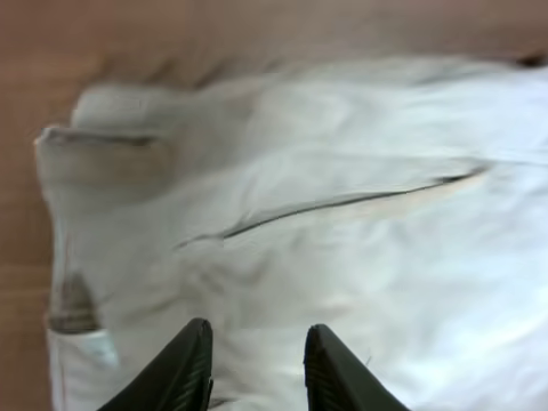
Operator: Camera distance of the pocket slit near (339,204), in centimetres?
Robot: 22.8 centimetres.
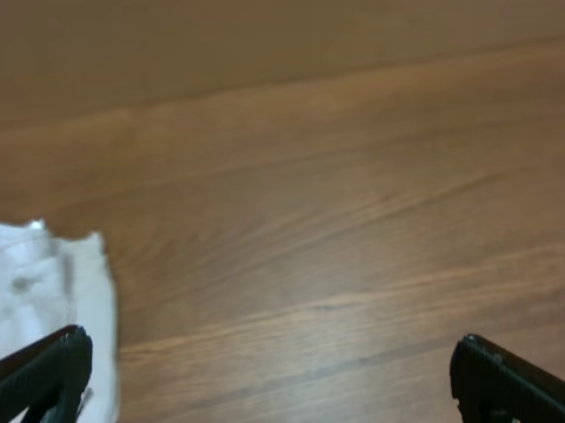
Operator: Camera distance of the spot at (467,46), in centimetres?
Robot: 69.0 centimetres.
